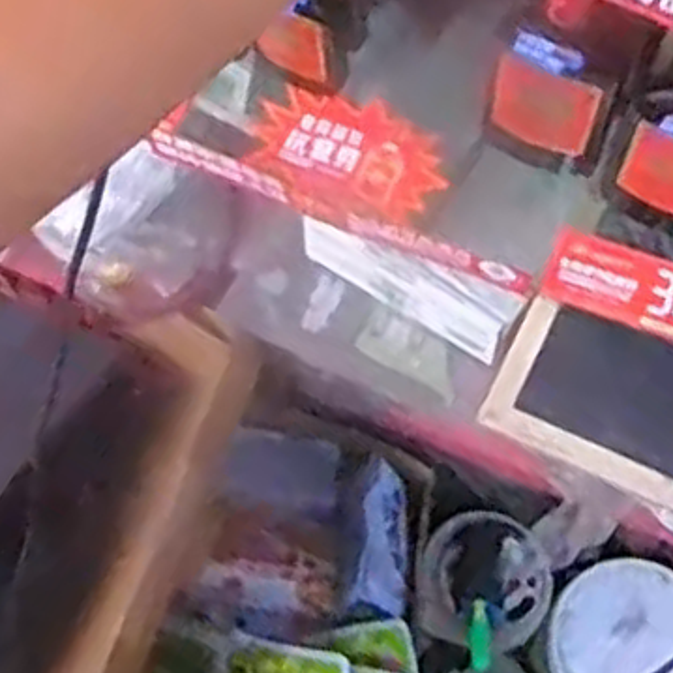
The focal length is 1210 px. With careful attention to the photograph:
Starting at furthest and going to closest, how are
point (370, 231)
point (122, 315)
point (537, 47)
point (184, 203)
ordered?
point (122, 315), point (184, 203), point (370, 231), point (537, 47)

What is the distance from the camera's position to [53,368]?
3.803 feet

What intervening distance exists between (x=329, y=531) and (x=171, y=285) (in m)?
0.29

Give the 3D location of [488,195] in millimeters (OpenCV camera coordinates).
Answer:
(109, -101, 860)

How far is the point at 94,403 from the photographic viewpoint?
1144mm

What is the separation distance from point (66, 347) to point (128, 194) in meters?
0.26

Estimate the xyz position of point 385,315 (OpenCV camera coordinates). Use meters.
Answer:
(0.037, -0.016, 0.907)

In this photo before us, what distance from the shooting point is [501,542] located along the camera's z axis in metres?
1.20

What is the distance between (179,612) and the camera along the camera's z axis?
1.15 m

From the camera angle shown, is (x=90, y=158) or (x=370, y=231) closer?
(x=90, y=158)

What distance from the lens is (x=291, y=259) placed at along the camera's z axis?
91.1 centimetres

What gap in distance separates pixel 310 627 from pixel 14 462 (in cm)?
31.5

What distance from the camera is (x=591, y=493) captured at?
3.380 ft

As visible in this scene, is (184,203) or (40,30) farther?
(184,203)

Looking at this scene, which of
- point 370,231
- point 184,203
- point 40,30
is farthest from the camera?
point 184,203

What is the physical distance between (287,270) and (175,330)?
0.831 ft

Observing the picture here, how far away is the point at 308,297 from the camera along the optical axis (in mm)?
910

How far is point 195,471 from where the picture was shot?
0.98 metres

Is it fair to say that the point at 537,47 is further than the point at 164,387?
No

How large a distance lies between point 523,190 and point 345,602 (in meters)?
0.47

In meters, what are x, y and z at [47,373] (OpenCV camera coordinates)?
(-0.272, 0.034, 1.162)

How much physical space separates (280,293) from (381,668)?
14.71 inches

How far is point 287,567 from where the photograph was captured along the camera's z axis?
1152 mm
